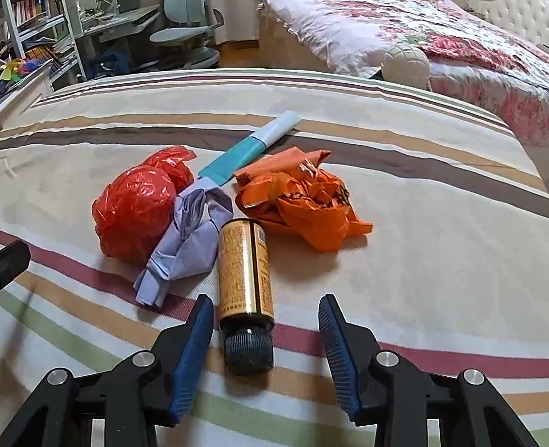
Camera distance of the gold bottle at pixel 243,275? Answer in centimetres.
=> 12.4
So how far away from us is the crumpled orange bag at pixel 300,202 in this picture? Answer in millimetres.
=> 139
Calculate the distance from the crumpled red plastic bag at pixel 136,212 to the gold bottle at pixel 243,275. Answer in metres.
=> 0.060
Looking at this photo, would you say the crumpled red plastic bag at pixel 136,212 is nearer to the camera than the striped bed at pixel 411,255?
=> Yes
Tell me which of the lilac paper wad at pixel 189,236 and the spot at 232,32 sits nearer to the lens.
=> lilac paper wad at pixel 189,236
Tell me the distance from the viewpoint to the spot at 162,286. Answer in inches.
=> 5.3
